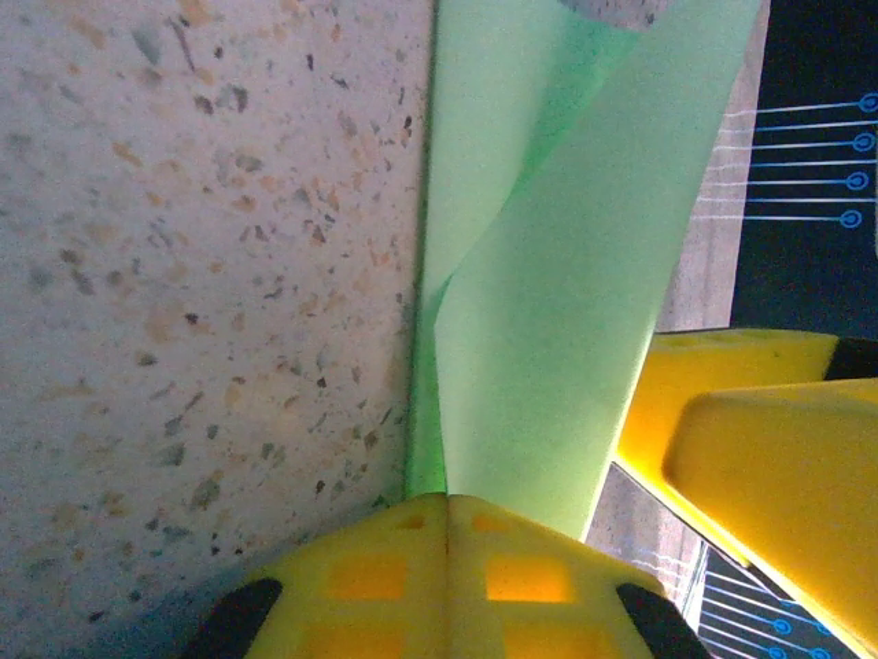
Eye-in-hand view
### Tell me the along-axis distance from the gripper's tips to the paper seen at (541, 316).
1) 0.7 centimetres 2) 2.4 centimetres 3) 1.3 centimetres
2

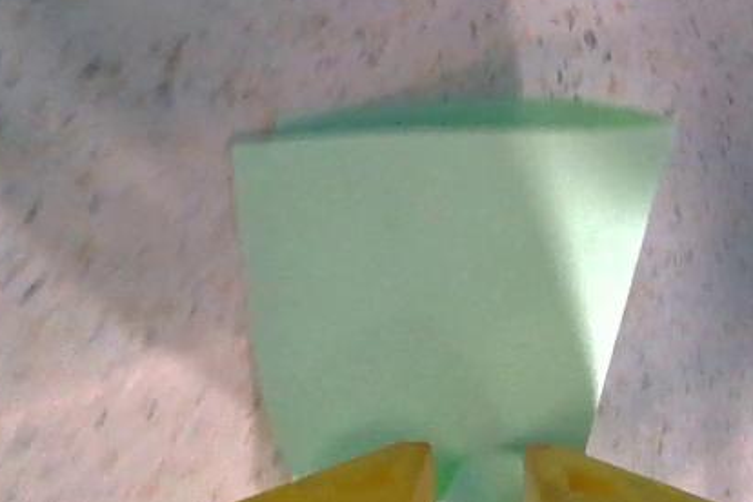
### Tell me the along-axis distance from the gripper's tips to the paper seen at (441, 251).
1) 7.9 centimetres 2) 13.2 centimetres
1

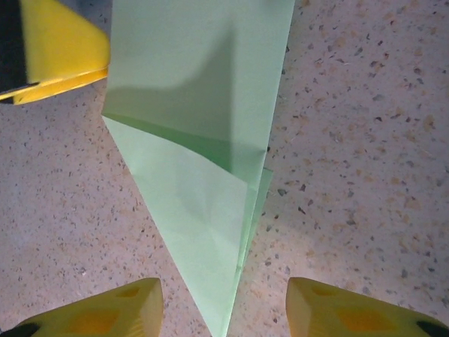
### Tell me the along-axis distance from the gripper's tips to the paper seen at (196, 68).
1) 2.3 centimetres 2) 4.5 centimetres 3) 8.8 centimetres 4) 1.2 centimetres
3

